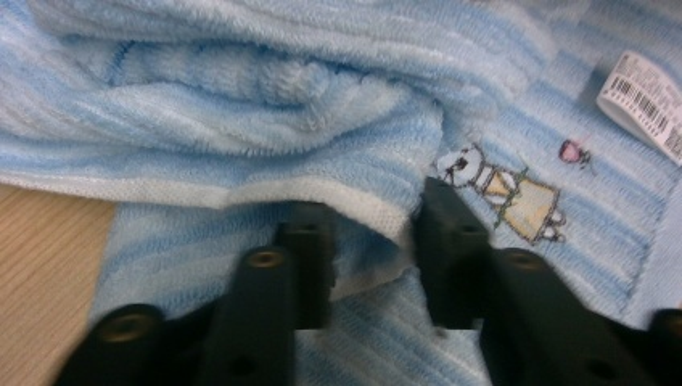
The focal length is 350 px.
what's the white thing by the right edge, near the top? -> a tag with a barcode
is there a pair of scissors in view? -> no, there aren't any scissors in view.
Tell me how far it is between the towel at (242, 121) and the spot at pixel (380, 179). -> They're about 3.9 cm apart.
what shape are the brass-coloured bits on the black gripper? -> they're round.
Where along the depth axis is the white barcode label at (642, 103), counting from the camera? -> 13.0 cm from the camera.
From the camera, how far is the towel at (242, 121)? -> The towel at (242, 121) sits about 9.1 cm away.
